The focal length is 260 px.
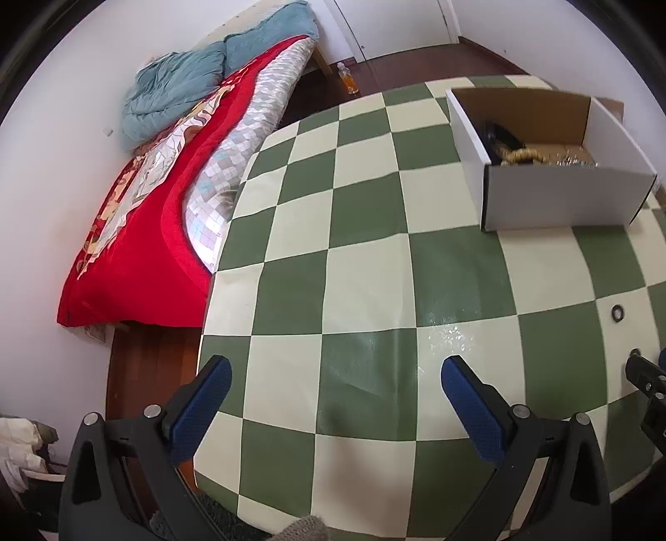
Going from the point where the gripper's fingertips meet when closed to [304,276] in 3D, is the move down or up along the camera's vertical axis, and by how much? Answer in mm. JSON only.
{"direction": "up", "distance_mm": 40}

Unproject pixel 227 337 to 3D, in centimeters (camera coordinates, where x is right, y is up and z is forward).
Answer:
(-11.1, -5.8, 24.5)

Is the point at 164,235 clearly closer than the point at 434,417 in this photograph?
No

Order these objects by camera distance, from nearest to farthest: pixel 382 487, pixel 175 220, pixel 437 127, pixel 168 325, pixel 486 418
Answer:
pixel 486 418 → pixel 382 487 → pixel 437 127 → pixel 175 220 → pixel 168 325

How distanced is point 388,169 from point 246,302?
0.206 metres

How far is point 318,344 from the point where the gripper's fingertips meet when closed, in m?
0.075

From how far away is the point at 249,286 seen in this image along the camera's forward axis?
262 millimetres

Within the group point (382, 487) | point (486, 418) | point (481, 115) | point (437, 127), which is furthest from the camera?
point (437, 127)

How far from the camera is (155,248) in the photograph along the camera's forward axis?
38.2cm

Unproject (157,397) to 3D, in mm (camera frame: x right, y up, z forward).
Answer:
(-835, -545, 900)

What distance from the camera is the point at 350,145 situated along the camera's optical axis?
0.297 meters

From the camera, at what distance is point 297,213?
0.279 metres

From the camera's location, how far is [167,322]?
2.185 feet

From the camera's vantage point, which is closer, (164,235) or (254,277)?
(254,277)

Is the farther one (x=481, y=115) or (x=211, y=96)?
(x=211, y=96)

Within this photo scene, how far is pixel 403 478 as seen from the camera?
0.132 metres

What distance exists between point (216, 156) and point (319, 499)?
0.560 metres

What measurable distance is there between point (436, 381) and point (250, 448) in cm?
16.7

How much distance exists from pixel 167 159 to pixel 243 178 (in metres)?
0.566

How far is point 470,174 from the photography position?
0.184 metres

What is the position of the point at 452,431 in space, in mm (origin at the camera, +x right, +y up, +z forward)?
(77, -99, 134)

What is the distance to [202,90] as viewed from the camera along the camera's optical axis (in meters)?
1.166

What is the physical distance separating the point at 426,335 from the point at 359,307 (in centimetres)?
5.7

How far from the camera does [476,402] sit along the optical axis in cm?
7.5

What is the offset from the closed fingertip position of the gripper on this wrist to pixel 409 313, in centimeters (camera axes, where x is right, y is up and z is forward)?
(5.5, 1.1, 5.2)

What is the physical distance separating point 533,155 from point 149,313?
2.996ft

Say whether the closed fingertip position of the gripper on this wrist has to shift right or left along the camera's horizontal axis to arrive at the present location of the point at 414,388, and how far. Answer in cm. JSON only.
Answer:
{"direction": "right", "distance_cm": 5.5}
